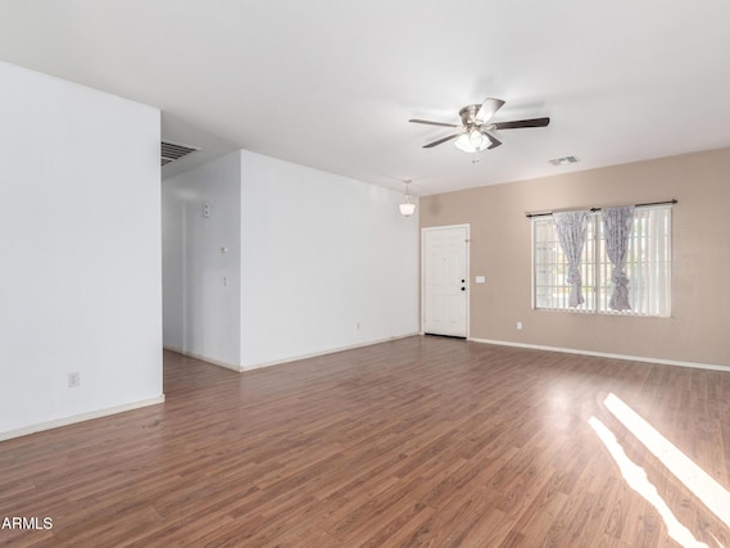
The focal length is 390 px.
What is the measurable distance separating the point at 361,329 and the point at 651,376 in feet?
13.2

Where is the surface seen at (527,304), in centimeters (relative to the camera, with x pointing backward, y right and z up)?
(-643, 272, -51)

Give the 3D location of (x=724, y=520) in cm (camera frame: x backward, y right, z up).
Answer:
(-196, 185, -126)

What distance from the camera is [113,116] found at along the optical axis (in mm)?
3507

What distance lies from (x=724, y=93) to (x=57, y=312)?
5.92 metres

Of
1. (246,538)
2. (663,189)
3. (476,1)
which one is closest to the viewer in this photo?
(246,538)

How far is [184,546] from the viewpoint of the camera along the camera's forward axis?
1.80 meters

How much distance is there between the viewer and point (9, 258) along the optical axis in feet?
9.80

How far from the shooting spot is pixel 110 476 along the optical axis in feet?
8.03

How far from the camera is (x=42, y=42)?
8.95 ft

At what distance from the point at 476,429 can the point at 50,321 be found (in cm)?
353

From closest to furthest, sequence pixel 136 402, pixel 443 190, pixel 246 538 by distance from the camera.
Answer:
pixel 246 538
pixel 136 402
pixel 443 190

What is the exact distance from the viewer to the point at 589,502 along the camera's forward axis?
6.95 feet

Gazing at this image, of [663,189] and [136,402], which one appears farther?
[663,189]

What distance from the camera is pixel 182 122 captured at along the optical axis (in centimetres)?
409

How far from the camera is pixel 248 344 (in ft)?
16.4

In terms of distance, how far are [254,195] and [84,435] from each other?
3154mm

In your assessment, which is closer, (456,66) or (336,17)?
(336,17)

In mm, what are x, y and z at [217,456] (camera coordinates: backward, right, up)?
(-2692, -1010, -1251)

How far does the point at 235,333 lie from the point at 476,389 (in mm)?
3033

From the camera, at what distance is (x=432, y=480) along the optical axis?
236 cm

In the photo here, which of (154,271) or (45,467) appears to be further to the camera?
(154,271)

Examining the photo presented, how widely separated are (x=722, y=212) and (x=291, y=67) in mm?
5452
